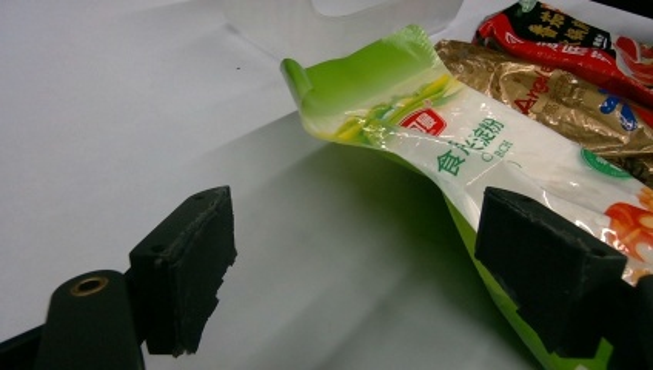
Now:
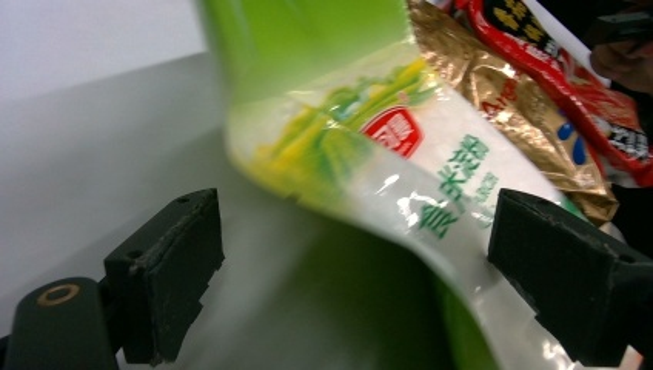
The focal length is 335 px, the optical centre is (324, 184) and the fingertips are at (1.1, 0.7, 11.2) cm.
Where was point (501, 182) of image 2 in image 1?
[515, 146]
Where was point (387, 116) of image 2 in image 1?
[415, 115]
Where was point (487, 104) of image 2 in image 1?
[519, 100]
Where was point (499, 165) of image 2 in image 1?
[514, 134]
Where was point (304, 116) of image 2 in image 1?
[351, 120]
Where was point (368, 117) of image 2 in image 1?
[401, 118]
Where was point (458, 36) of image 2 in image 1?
[482, 57]
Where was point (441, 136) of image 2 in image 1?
[461, 122]
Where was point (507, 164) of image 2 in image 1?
[522, 132]
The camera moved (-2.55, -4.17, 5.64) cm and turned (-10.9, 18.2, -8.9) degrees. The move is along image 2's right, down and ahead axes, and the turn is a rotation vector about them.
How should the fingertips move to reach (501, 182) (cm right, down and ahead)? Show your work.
Match in image 1: (515, 146)
Lens distortion: small
With the camera's turn undone = (515, 146) rotated by (10.9, -18.2, 8.9) degrees = (404, 108)
Shift in x = 404 − 501 = -97 px
Pixels from centre = 404 − 324 = 80 px
Depth = (focal length × move right − pixels from centre × move ahead) / shift = (335 × (-2.55) − 80 × 5.64) / (-97) = (-854.25 − 451.2) / (-97) = -1305.45 / (-97) = 13.5 cm
Right of the camera = (x − centre x) × depth / focal length = (501 − 324) × 13.5 / 335 = 7.1 cm
Down from the camera = (y − centre y) × depth / focal length = (182 − 184) × 13.5 / 335 = -0.1 cm
From the fingertips = (right, down, depth) − fingertips = (7.1, -0.1, 13.5) − (1.1, 0.7, 11.2) = (6.0, -0.8, 2.3) cm
If I closed now, would that point be between the fingertips? no
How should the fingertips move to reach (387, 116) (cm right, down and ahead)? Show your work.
Match in image 1: (415, 115)
Lens distortion: small
With the camera's turn undone = (415, 115) rotated by (10.9, -18.2, 8.9) degrees = (323, 56)
Shift in x = 323 − 387 = -64 px
Pixels from centre = 323 − 324 = -1 px
Depth = (focal length × move right − pixels from centre × move ahead) / shift = (335 × (-2.55) − (-1) × 5.64) / (-64) = (-854.25 − (-5.64)) / (-64) = -848.61 / (-64) = 13.3 cm
Right of the camera = (x − centre x) × depth / focal length = (387 − 324) × 13.3 / 335 = 2.5 cm
Down from the camera = (y − centre y) × depth / focal length = (116 − 184) × 13.3 / 335 = -2.7 cm
From the fingertips = (right, down, depth) − fingertips = (2.5, -2.7, 13.3) − (1.1, 0.7, 11.2) = (1.4, -3.4, 2.1) cm
If I closed now, would that point be between the fingertips? no
